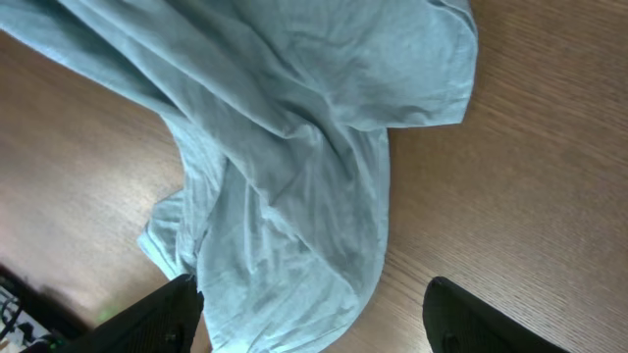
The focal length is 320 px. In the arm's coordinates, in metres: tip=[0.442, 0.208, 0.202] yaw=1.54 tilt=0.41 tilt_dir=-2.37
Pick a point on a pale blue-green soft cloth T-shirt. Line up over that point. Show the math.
Pale blue-green soft cloth T-shirt: at (278, 81)
Spot straight below the gripper: (380, 183)
Error right in the picture ≈ -0.099 m
Error up in the picture ≈ 0.092 m
Picture right, in the arm's axes = (cos(yaw), sin(yaw)) = (cos(1.54), sin(1.54)) = (0.031, 1.000)
Picture up, in the arm's axes = (-sin(yaw), cos(yaw)) = (-1.000, 0.031)
Move = error right × picture right + error up × picture up = -0.099 × (0.031, 1.000) + 0.092 × (-1.000, 0.031) = (-0.095, -0.096) m
New position = tip + move = (0.442, 0.208) + (-0.095, -0.096) = (0.347, 0.112) m
Distance to move = √((-0.095)² + (-0.096)²) = 0.135 m
Lined up to begin with (within 0.02 m)? 0.135 ≥ 0.02, so no
